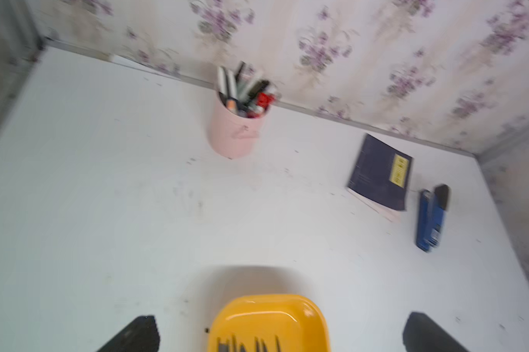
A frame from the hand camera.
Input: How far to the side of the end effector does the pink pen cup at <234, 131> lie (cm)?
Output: Left by 8.2 cm
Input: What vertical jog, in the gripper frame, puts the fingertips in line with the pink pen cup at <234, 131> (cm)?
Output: Down by 4.3 cm
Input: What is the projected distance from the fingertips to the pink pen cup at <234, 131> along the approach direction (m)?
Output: Approximately 0.373 m
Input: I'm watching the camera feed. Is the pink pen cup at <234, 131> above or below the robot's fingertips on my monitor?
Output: Above
